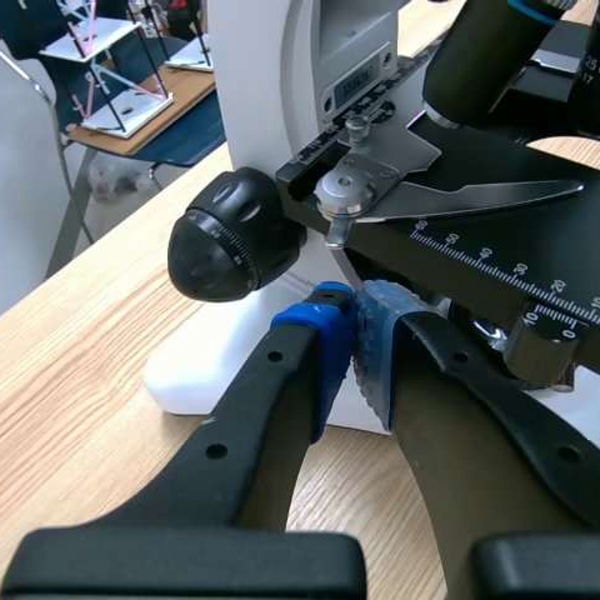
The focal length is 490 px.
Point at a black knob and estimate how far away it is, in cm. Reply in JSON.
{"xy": [234, 243], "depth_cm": 20.9}
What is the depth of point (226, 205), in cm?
21.2
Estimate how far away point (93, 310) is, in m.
0.384
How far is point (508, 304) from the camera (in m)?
0.127
